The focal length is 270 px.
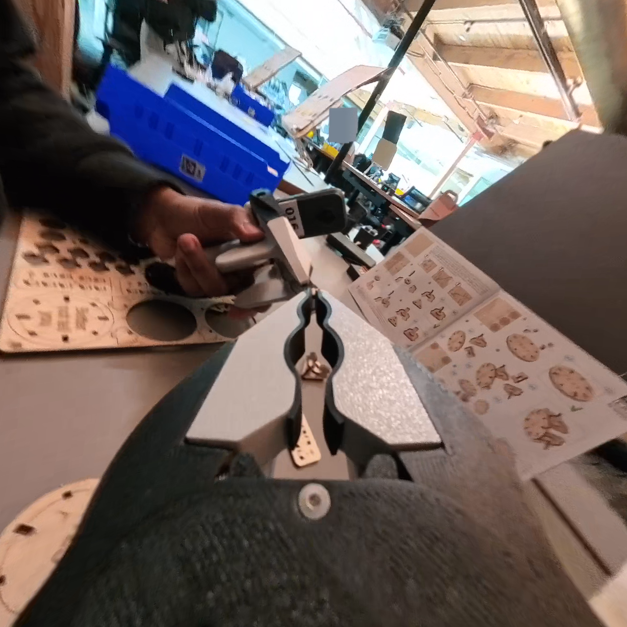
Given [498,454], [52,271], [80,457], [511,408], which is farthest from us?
[511,408]

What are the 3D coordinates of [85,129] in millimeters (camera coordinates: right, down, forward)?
(-211, -172, 253)

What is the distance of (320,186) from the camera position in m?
1.081

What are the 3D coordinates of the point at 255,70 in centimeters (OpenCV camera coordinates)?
(-44.6, -188.1, 209.4)

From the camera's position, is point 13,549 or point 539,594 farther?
point 13,549

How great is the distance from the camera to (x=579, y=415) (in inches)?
10.27

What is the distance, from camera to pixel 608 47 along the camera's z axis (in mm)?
2252

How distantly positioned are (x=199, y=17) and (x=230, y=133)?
9.034ft

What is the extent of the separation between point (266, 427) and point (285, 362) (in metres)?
0.024

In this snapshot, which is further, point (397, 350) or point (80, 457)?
point (80, 457)

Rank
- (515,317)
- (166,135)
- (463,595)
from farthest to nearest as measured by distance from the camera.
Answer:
(166,135)
(515,317)
(463,595)

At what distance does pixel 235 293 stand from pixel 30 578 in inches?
7.49

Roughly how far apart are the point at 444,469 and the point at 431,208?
2.526 metres

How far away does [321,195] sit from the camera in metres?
0.276

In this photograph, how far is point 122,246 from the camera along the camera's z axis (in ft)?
0.891

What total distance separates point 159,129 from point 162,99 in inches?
1.63

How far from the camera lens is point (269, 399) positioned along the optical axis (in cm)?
7.4

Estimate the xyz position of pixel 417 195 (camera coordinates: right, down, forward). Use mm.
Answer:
(1239, -1401, 3184)

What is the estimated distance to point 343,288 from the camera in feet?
1.668

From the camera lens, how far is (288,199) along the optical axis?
0.281 m

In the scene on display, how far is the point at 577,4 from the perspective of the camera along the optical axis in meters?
2.035

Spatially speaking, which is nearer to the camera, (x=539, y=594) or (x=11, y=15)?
(x=539, y=594)

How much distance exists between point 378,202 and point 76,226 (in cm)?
264.6
